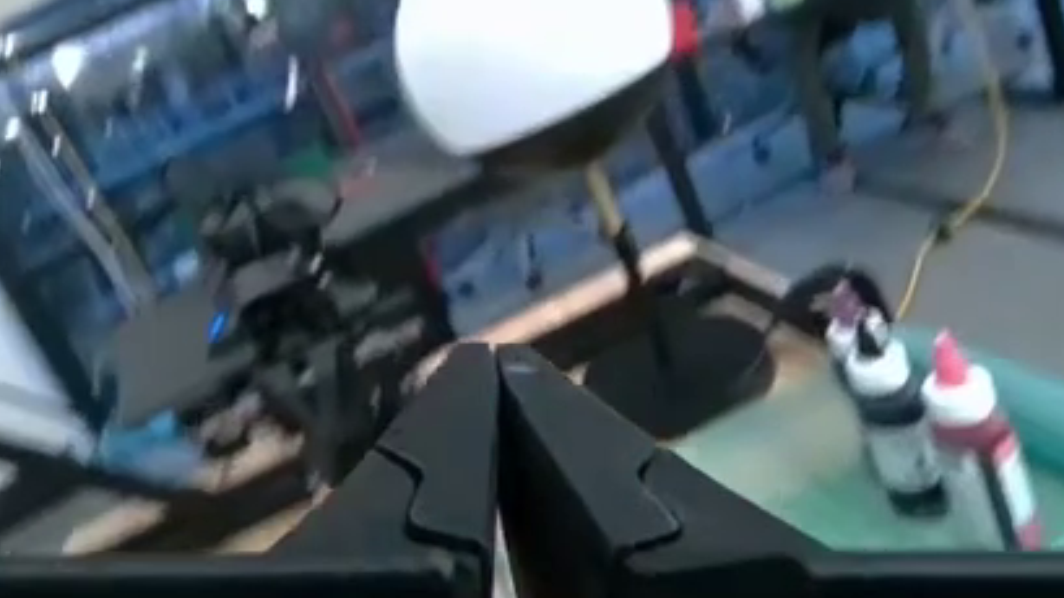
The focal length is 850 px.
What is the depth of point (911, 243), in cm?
245.0
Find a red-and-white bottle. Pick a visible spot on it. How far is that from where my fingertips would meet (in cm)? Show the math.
Where the fingertips would meet: pixel (501, 375), depth ≈ 10.9 cm
Red-and-white bottle: pixel (982, 453), depth ≈ 39.7 cm
Ahead = object depth − fingertip depth = 39.7 − 10.9 = 28.8 cm
Right of the fingertips ≈ 25.7 cm
Down from the fingertips ≈ 8.7 cm
Total distance = √(ahead² + right² + down²) = √(28.8² + 25.7² + 8.7²) = 39.6 cm
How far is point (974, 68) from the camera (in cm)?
317.3
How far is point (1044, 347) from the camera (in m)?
1.815
